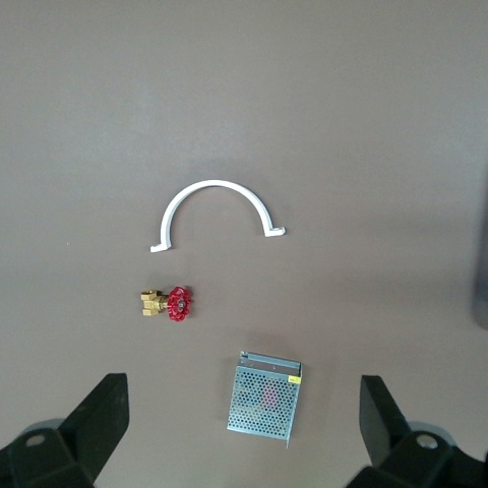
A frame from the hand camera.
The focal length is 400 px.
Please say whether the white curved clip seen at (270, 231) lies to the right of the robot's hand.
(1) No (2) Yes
2
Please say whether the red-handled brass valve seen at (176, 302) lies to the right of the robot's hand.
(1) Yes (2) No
2
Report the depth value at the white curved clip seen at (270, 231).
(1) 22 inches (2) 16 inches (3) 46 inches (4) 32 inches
1
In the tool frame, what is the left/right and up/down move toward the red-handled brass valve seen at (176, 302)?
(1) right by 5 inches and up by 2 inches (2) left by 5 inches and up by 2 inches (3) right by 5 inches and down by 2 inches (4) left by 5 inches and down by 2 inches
4
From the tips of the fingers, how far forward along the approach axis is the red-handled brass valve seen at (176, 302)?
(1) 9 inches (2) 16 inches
2
